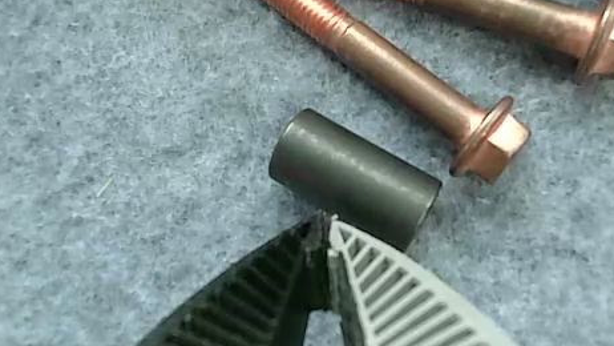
- the black sleeve maximum length (centimeters): 3
- the bolt z distance from camera (centimeters): 13
